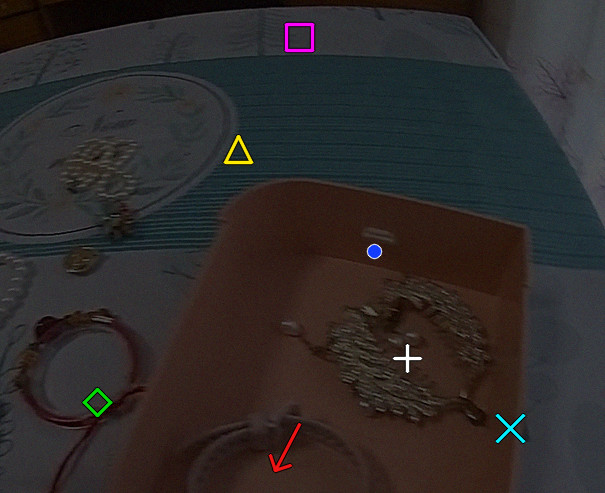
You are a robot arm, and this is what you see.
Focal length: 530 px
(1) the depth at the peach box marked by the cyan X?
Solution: 0.170m
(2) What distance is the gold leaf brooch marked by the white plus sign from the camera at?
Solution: 0.230m
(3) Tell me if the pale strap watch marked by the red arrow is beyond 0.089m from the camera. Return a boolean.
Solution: True
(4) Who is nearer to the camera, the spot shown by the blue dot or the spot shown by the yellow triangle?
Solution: The spot shown by the blue dot
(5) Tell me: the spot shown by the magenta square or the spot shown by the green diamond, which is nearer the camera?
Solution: The spot shown by the green diamond
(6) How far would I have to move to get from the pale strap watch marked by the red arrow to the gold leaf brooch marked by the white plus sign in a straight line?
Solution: 0.078m
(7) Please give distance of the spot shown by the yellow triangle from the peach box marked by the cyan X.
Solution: 0.243m
